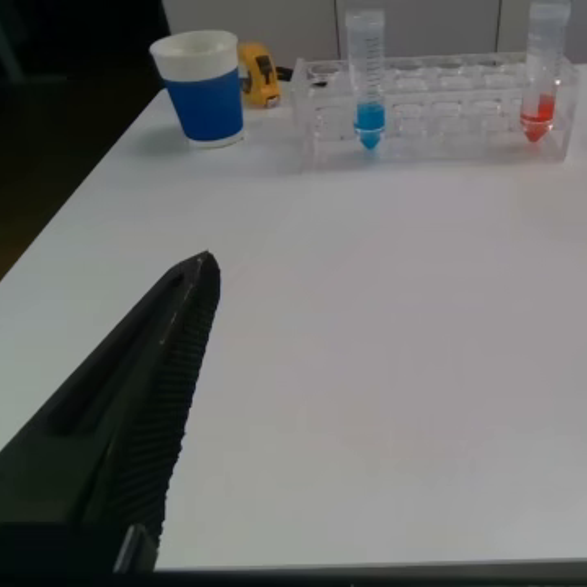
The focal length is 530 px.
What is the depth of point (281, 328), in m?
0.322
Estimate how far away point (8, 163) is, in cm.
216.5
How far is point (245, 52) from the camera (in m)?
0.567
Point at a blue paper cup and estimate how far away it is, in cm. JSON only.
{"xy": [196, 56], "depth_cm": 45.1}
